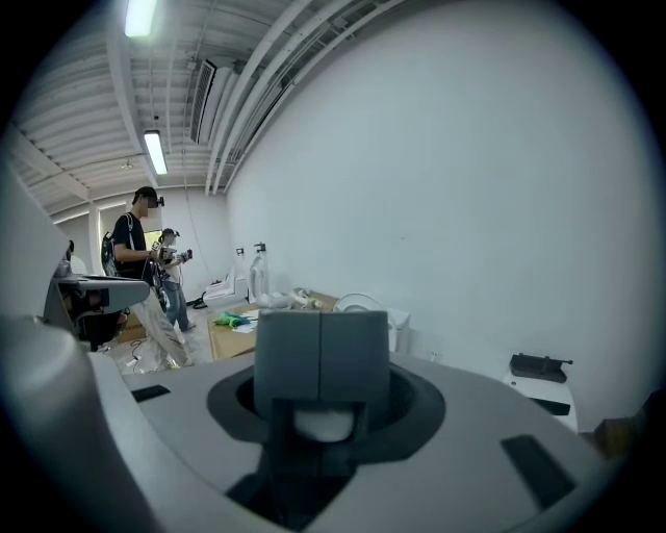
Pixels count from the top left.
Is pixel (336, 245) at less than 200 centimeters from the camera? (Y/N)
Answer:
Y
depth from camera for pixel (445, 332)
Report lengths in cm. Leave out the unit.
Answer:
61.8
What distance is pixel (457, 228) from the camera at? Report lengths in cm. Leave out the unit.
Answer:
53.1
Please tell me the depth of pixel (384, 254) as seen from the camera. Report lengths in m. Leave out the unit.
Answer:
0.797
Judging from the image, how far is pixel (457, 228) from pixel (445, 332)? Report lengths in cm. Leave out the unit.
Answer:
47.7
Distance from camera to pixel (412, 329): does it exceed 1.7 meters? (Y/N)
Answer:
N
